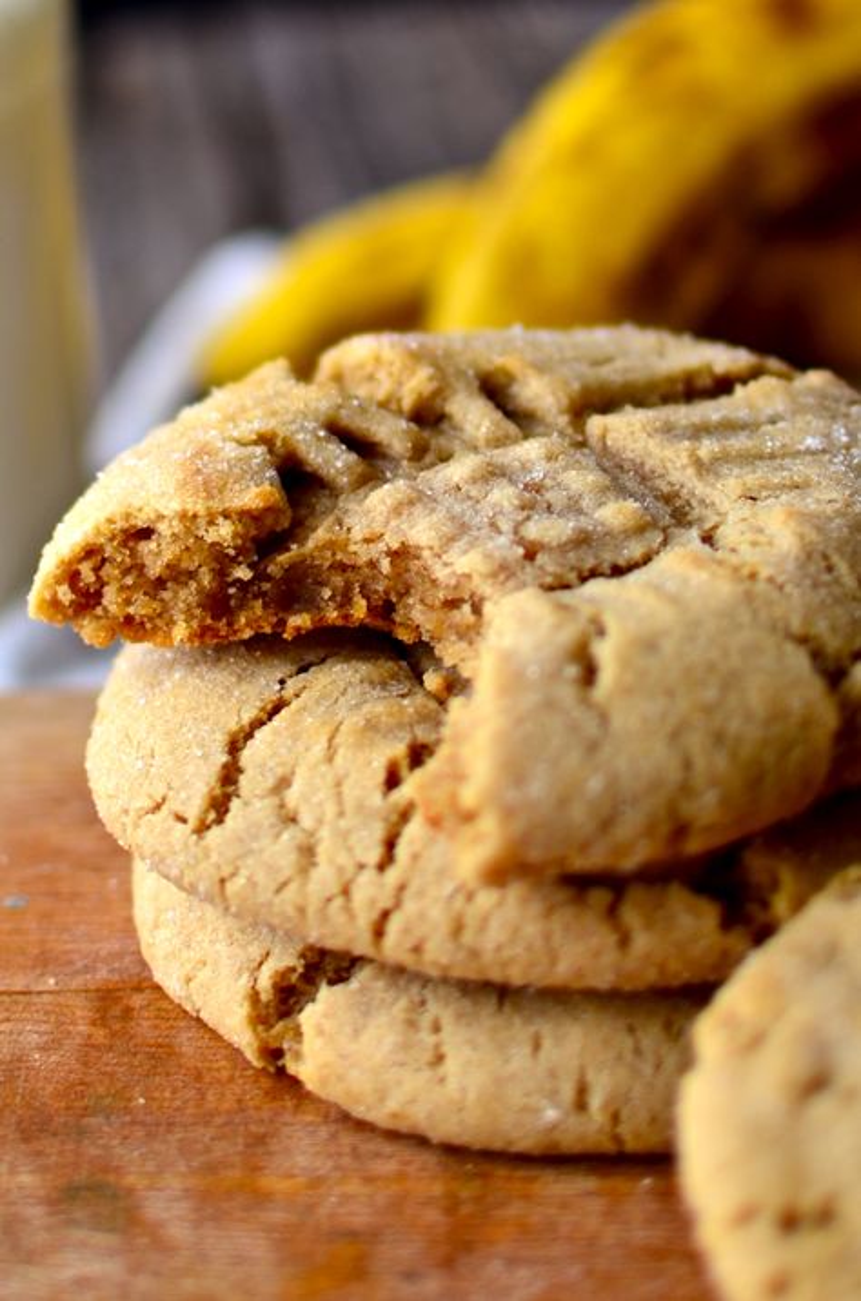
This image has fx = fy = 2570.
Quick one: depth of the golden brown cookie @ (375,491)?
About 0.226 m

